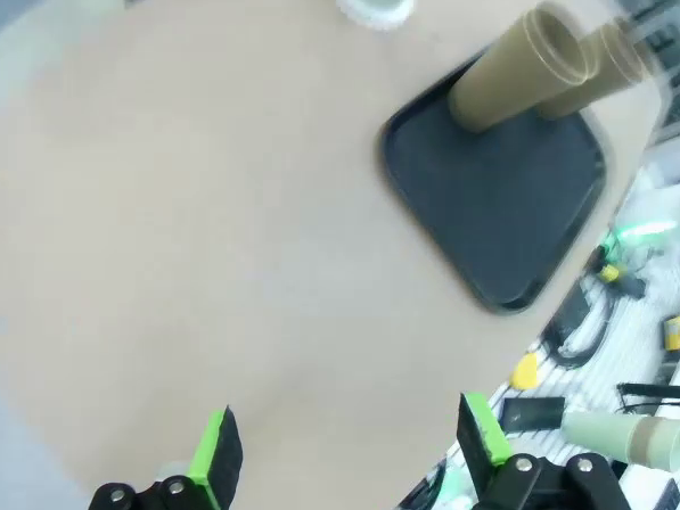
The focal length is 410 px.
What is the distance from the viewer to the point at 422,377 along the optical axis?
405 mm

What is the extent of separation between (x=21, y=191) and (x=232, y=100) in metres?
0.228

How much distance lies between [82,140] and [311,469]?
383mm

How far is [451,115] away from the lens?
0.450 m

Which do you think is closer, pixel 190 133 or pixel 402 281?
pixel 190 133

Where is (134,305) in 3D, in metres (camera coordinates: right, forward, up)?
(-0.179, 0.328, -0.044)

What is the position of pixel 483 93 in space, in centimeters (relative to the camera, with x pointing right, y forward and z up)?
(15.1, 39.3, 17.0)

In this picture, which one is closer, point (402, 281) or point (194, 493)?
point (194, 493)

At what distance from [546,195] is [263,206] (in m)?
0.358

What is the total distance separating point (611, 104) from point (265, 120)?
589 mm

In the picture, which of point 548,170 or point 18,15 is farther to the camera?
point 548,170

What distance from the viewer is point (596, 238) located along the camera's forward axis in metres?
0.514

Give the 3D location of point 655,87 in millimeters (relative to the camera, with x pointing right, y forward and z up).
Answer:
(691, 656, 371)

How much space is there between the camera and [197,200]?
356 mm

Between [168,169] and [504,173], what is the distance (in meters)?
0.375

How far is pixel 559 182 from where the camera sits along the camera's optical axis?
49.8 cm

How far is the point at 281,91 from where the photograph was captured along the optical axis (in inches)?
15.45

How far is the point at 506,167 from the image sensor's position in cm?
46.9

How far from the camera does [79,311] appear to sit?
31.0cm

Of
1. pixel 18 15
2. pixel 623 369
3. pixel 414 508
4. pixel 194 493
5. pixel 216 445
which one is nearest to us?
pixel 194 493

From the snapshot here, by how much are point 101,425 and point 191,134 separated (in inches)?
11.04

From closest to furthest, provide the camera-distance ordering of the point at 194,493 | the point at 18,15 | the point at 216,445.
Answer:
the point at 194,493 < the point at 216,445 < the point at 18,15

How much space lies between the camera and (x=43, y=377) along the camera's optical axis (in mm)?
290
